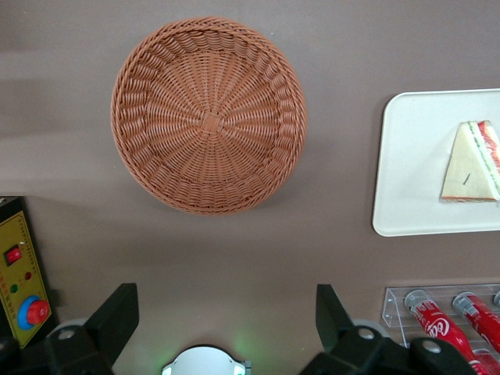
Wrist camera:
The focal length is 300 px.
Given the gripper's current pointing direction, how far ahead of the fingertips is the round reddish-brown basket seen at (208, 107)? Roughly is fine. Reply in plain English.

35 centimeters from the fingertips.

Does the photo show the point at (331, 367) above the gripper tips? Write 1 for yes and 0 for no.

0.

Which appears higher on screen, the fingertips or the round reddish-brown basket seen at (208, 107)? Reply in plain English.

In the image, the round reddish-brown basket seen at (208, 107) appears higher than the fingertips.

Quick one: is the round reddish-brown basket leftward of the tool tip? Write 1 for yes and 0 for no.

1

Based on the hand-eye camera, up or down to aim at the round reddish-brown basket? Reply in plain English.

Camera frame says up.

